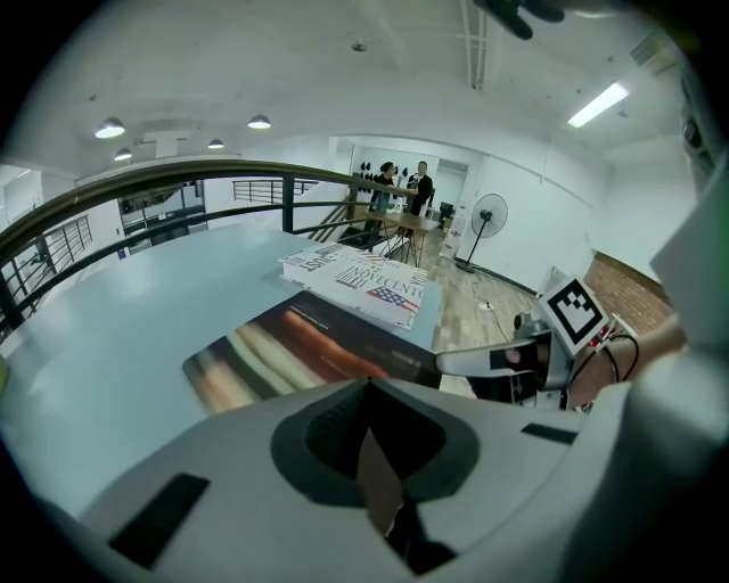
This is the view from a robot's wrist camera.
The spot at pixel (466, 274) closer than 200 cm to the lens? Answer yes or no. no
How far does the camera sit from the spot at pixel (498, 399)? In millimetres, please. 156 mm
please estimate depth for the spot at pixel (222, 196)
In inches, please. 206.1 in
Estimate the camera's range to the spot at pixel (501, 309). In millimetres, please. 1987 mm
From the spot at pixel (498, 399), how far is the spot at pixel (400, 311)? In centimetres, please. 16.9 cm
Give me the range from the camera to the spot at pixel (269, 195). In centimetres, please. 510.8 cm
